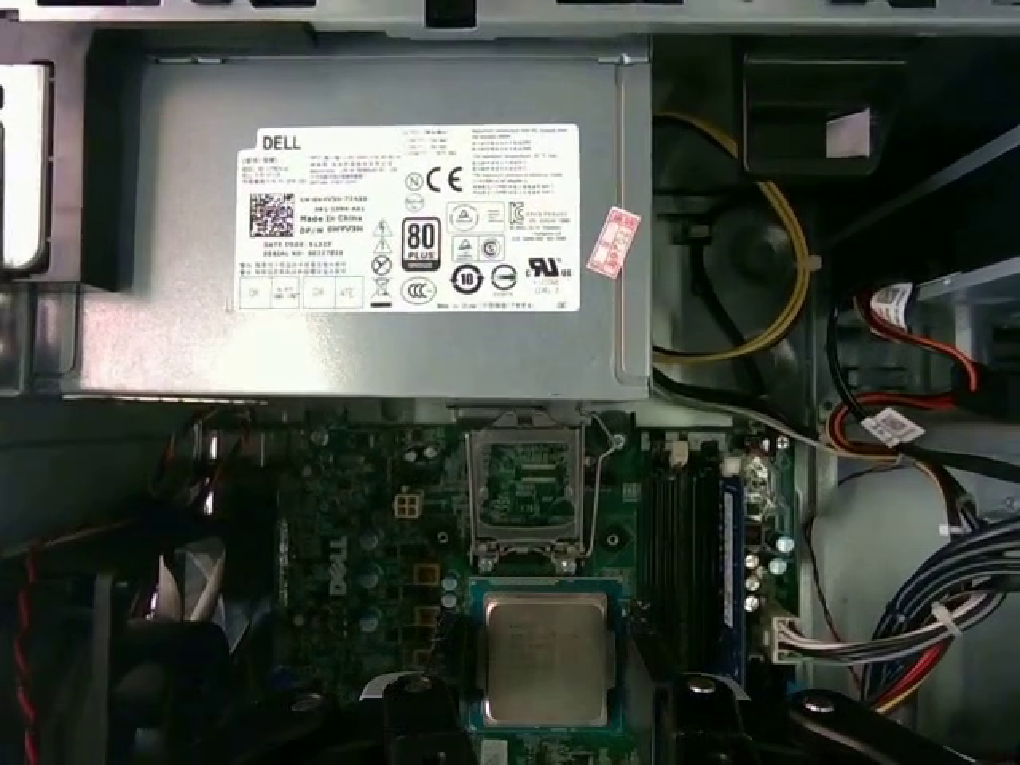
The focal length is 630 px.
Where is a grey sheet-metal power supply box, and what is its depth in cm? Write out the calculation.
Pixel: (185, 333)
Endpoints: (357, 45), (357, 396)
Size in the image = 396 - 45 = 351 px
True size ~ 7.9 cm
Distance from the camera = focal length * true size / size in the image = 630 * 7.9 / 351 = 14.2 cm
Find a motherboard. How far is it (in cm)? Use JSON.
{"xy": [498, 553], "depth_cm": 27.4}
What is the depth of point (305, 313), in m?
0.141
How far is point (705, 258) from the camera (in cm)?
29.3
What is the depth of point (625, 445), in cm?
27.9
